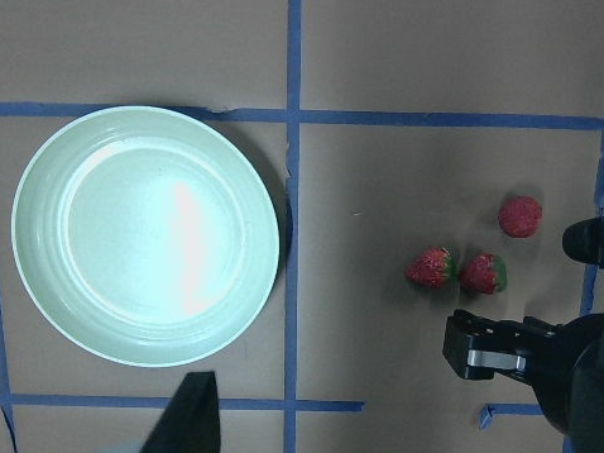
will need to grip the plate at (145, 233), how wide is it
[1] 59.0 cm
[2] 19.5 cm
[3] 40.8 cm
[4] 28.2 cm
2

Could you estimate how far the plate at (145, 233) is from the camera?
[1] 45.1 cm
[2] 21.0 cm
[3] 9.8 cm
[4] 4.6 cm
1

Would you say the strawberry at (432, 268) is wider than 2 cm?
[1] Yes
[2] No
1

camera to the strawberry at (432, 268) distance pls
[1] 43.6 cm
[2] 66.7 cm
1

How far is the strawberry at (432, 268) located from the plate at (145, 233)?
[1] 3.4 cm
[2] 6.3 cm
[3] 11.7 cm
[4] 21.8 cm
4

